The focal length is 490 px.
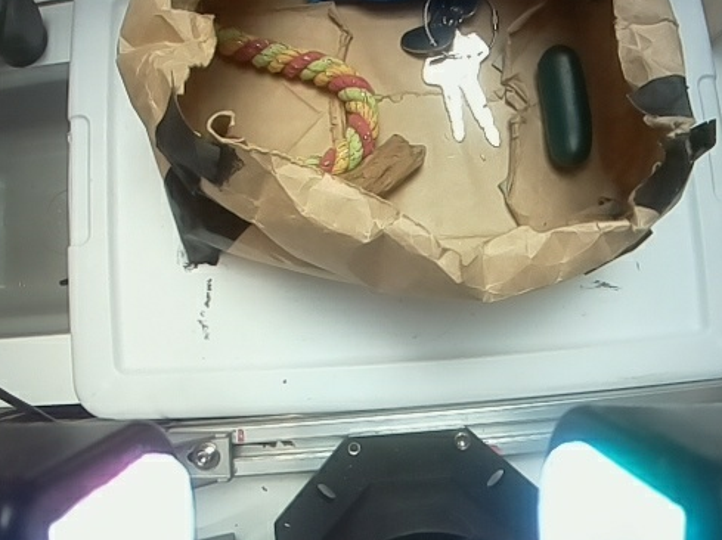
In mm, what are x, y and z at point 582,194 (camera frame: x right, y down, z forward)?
(134, -46, 294)

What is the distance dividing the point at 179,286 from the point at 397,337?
5.27 inches

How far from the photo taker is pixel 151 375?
28.3 cm

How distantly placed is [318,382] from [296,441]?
37 mm

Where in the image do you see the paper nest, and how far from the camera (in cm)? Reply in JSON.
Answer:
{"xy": [492, 266], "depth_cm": 18.6}

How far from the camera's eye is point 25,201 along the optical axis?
0.984 ft

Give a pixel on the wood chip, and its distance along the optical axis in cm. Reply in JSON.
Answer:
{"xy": [390, 165], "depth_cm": 28.6}

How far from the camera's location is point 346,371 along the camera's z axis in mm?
283

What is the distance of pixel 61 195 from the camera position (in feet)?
0.98

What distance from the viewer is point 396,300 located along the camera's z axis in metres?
0.29

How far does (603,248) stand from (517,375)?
0.12 metres

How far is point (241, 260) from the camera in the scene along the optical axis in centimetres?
29.1

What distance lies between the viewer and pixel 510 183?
0.30m

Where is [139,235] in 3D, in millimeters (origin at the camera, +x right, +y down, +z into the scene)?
(-135, -21, 292)

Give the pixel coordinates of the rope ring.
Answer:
(296, 68)

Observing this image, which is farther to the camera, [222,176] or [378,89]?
[378,89]

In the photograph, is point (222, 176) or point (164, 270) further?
point (164, 270)

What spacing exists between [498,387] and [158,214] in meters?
0.23

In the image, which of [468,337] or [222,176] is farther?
[468,337]

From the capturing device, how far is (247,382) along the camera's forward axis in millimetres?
283
